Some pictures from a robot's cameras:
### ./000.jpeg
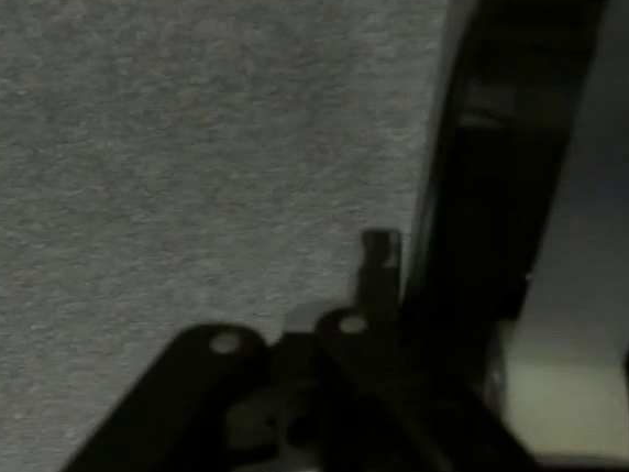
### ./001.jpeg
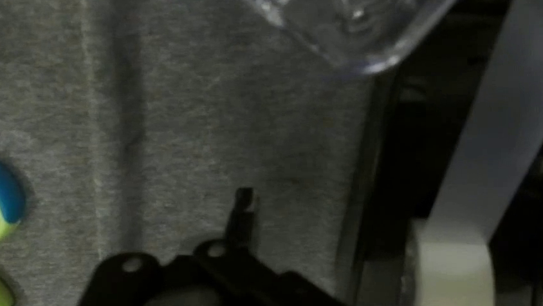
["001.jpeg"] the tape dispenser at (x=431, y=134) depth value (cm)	14.1
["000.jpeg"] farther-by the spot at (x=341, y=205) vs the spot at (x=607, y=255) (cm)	20.1
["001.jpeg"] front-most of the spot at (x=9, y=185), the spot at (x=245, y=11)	spot at (x=245, y=11)
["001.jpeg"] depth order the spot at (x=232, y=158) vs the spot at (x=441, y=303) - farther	spot at (x=232, y=158)
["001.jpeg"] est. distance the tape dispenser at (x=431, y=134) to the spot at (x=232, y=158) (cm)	7.3
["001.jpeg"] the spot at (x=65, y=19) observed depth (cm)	15.8
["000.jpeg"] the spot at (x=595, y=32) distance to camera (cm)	8.7
